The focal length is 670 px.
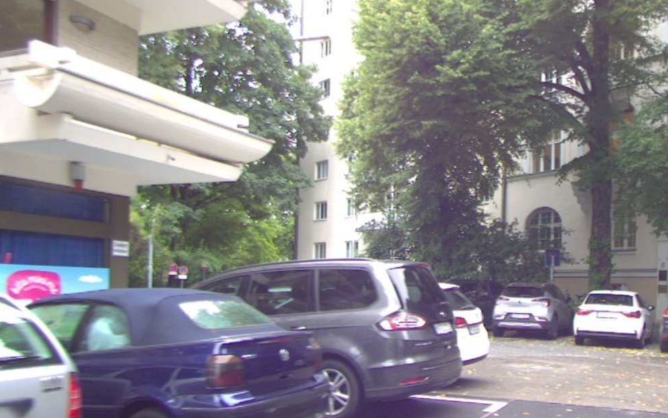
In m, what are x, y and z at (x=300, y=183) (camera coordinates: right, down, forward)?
(-1.96, -1.44, 41.80)

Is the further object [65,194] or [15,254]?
[65,194]

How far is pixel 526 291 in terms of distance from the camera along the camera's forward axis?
59.4ft

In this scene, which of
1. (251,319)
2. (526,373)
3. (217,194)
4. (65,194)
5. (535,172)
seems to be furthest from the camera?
(217,194)

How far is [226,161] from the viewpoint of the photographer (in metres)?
12.0

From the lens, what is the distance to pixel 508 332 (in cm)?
1841

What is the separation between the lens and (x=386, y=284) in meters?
6.96

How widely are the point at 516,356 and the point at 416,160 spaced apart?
12489 millimetres

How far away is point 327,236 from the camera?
46.2 m

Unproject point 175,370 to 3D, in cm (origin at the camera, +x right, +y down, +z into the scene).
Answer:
(-111, 110, 480)

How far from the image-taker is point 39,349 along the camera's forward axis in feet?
11.6

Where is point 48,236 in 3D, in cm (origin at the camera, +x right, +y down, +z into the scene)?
(-431, 44, 1080)

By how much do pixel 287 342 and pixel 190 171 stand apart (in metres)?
6.70

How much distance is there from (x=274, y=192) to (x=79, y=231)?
29.0m

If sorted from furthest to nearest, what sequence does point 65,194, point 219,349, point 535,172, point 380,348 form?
point 535,172 → point 65,194 → point 380,348 → point 219,349

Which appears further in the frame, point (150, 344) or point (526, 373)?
point (526, 373)

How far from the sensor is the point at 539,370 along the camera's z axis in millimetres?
10465

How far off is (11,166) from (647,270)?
23.8 metres

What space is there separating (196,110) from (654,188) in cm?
1187

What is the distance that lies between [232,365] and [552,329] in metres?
15.3

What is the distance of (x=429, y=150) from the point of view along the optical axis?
25039 millimetres

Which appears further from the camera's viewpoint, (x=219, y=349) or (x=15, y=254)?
(x=15, y=254)

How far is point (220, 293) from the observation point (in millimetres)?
5943
